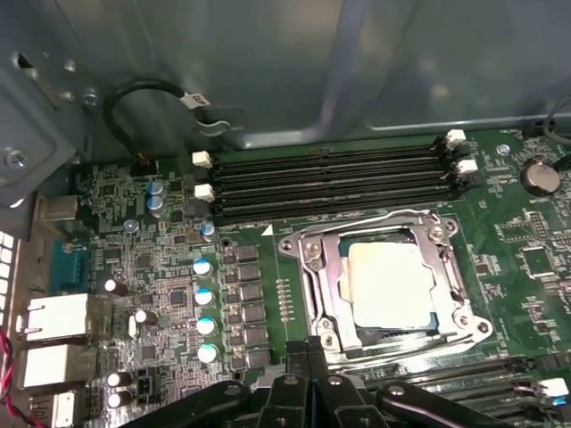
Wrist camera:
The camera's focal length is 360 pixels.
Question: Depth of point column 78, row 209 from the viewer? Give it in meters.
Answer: Around 0.167m.

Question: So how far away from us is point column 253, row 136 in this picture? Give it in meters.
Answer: Around 0.209m.

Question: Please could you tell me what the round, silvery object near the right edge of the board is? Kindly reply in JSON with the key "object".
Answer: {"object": "coin battery"}

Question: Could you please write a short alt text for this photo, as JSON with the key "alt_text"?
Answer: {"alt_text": "Looking down into a grey metal computer case at a green circuit board, with a dark gripper at the bottom edge."}

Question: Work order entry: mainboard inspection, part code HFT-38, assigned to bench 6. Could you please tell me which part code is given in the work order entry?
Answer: The part code given in the work order entry is HFT-38.

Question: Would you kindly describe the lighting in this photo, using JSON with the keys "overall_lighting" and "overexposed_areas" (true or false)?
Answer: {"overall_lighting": "bright on the shiny parts, with a dimmer metal case behind", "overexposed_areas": true}

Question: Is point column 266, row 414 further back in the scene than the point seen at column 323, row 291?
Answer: No.

